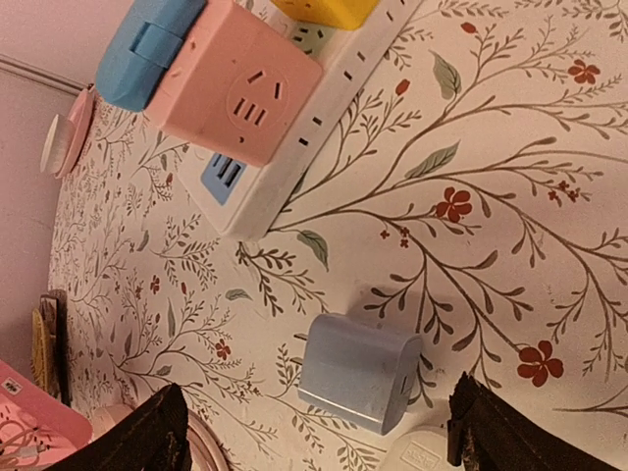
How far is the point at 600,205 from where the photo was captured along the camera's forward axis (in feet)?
0.319

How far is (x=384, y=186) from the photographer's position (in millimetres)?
155

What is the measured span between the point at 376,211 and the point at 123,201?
30.9 cm

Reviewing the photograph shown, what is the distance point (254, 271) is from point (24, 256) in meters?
0.754

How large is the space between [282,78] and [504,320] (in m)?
0.137

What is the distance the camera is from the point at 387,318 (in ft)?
0.472

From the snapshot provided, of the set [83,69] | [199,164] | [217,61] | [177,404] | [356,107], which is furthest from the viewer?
[83,69]

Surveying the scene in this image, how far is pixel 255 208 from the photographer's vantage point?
17.3 centimetres

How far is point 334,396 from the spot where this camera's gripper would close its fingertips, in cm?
3.3

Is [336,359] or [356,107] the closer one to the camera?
[336,359]

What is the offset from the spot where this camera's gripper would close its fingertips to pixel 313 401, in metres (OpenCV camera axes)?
(-0.002, 0.019, 0.036)

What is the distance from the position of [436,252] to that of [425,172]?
3.7 centimetres

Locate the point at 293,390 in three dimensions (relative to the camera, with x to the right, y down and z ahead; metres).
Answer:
(-0.012, 0.084, 0.166)

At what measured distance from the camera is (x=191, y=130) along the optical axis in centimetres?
12.3

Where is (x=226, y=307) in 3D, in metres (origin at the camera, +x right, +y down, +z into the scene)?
(-0.057, 0.047, 0.206)

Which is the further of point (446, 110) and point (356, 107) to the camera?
point (356, 107)

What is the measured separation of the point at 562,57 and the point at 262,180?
160mm

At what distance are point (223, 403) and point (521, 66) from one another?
0.257 m

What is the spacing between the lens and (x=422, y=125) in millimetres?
148

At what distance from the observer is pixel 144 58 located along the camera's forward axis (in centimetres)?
11.2

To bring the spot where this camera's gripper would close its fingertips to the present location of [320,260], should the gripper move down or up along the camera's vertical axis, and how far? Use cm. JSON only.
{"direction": "up", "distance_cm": 3.9}

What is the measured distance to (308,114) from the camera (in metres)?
0.157

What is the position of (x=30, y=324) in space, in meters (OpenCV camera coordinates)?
(-0.677, 0.216, 0.575)

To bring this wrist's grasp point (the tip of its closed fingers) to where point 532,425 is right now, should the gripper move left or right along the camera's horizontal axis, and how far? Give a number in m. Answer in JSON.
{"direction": "right", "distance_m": 0.050}

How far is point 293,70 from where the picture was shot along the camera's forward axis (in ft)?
0.451

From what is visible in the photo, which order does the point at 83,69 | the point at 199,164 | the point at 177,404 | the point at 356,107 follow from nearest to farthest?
the point at 177,404 → the point at 356,107 → the point at 199,164 → the point at 83,69

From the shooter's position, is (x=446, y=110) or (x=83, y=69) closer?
(x=446, y=110)
